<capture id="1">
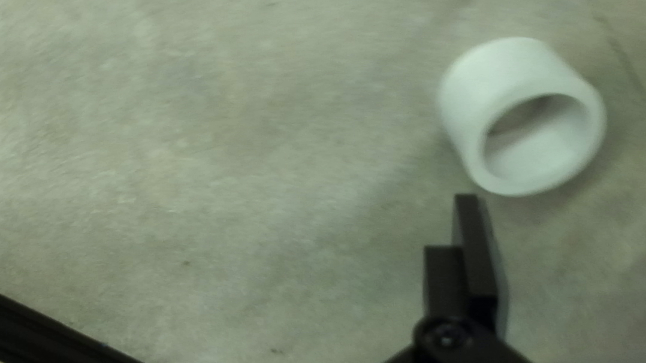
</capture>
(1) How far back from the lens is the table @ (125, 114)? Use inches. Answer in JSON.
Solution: {"estimate_in": 11.3}
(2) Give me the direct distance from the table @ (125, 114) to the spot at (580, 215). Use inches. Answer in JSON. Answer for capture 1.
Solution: {"estimate_in": 10.0}
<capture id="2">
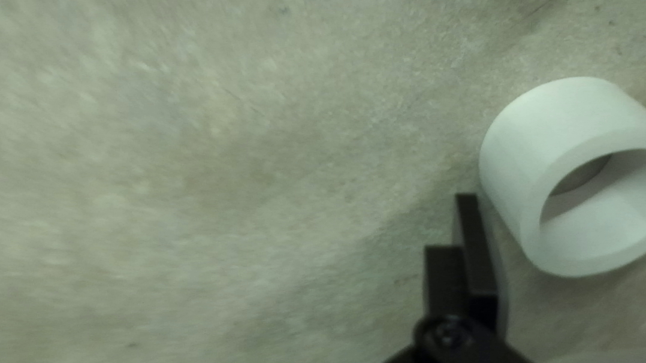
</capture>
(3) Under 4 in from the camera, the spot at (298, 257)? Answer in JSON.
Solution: {"estimate": false}
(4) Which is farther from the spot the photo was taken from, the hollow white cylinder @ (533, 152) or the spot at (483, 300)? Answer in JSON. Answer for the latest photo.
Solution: {"estimate": "hollow white cylinder @ (533, 152)"}
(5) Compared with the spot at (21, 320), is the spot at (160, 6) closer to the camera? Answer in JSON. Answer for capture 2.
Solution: {"estimate": true}
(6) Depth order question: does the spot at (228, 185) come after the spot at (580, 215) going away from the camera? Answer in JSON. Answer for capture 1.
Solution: {"estimate": false}
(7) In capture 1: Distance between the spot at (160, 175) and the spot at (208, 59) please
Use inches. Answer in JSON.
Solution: {"estimate_in": 2.5}
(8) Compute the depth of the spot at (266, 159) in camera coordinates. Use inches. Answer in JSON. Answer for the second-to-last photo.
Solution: {"estimate_in": 12.2}
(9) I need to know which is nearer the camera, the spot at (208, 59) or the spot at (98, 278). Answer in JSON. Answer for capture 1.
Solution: {"estimate": "spot at (208, 59)"}
